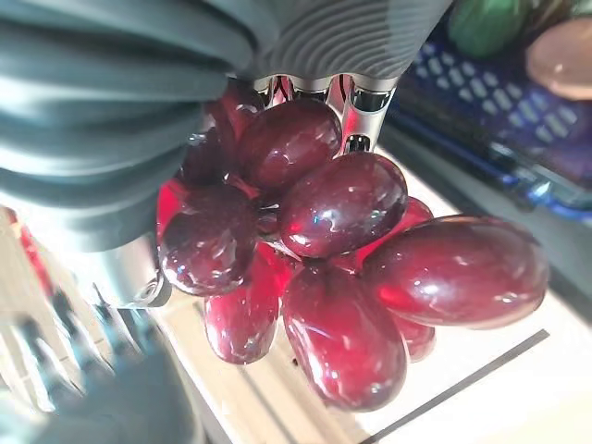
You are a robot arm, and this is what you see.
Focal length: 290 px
[INFO] which nearer the spot at pixel (498,132) vs the spot at pixel (238,79): spot at pixel (238,79)
[INFO] the spot at pixel (104,249) depth value (cm): 6.5
[INFO] closer: the spot at pixel (295,62) or the spot at pixel (421,126): spot at pixel (295,62)
